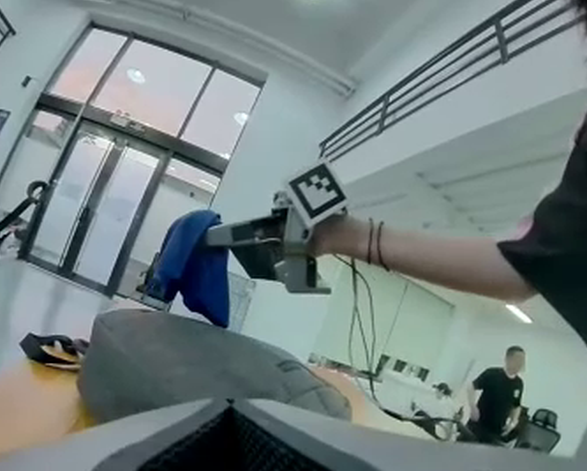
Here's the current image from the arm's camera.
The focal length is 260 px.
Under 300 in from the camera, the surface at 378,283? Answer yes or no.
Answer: yes
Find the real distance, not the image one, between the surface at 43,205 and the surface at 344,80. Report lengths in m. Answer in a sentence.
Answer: The actual distance between the surface at 43,205 and the surface at 344,80 is close to 5.517 m.
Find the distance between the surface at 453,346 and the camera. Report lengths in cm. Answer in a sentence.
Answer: Measured from the camera, the surface at 453,346 is 555.4 cm away.
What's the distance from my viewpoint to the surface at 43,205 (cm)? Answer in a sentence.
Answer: In this image, the depth of the surface at 43,205 is roughly 303.8 cm.
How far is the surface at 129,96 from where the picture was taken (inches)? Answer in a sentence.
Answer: From the viewpoint of this photo, the surface at 129,96 is 148.1 in away.
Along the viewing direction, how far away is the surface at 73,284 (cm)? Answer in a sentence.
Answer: Along the camera's viewing axis, the surface at 73,284 is 302.4 cm out.
